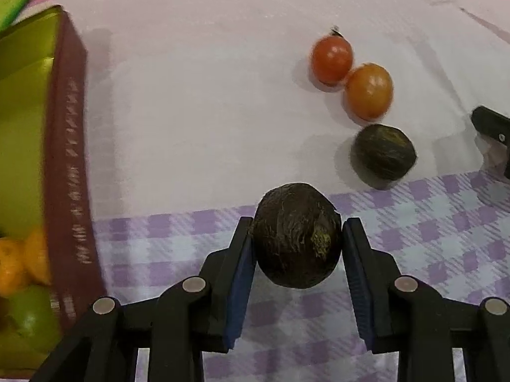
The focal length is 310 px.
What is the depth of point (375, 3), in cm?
25.4
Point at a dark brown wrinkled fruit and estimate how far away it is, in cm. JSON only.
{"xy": [296, 235], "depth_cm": 10.0}
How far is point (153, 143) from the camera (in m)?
0.173
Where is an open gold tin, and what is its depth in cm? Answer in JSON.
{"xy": [68, 128], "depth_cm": 14.3}
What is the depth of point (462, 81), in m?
0.226
